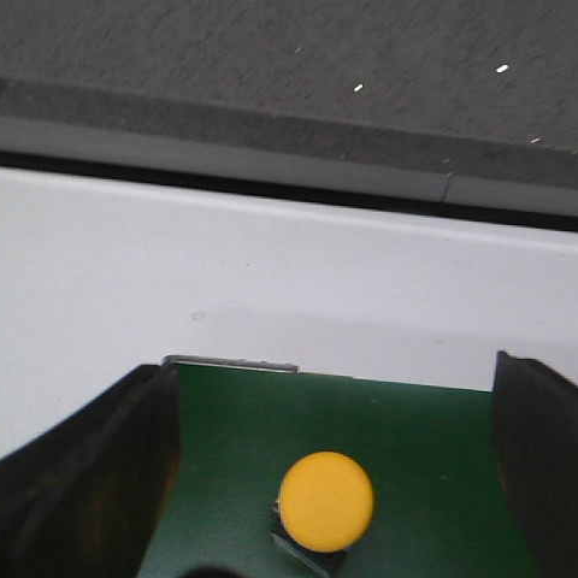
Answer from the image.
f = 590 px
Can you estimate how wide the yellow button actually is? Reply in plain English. 1.5 inches or so.
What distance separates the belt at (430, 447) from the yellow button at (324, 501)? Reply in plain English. 4.2 inches or so.
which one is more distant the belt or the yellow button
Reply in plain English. I'd go with the belt.
